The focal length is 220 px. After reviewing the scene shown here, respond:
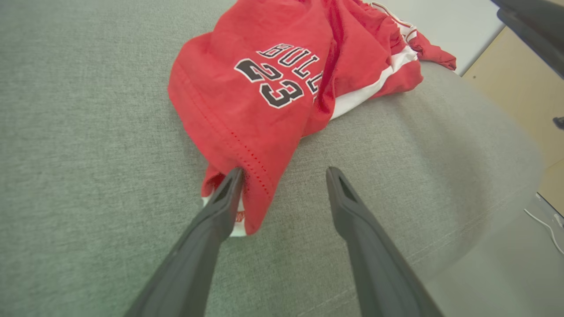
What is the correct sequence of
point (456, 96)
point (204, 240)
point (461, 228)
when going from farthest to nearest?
point (456, 96) → point (461, 228) → point (204, 240)

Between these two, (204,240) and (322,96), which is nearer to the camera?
(204,240)

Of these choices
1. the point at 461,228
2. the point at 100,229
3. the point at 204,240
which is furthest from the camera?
the point at 461,228

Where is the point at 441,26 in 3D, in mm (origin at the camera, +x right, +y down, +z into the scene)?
(627, -559, 795)

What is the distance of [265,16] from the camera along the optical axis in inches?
6.64

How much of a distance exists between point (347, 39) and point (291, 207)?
0.149 metres

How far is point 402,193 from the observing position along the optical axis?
7.14 inches

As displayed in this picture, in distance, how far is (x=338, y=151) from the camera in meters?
0.178

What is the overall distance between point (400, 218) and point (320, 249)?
3.08 inches

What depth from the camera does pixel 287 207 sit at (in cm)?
14.0

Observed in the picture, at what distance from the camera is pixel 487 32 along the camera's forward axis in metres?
0.830

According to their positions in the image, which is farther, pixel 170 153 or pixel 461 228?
pixel 461 228

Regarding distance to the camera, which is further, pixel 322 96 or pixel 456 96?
pixel 456 96

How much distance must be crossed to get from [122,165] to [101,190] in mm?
17

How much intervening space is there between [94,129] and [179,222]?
77 mm

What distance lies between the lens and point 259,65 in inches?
5.34

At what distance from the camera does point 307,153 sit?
166mm

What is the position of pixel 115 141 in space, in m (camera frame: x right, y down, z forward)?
(-0.098, -0.016, 0.122)

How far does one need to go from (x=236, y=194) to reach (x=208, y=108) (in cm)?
5.4

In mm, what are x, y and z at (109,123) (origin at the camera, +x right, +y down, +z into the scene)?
(-106, -28, 126)

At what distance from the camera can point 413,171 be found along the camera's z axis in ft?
0.654

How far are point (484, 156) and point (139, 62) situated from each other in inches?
15.46

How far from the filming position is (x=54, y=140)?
11.1cm
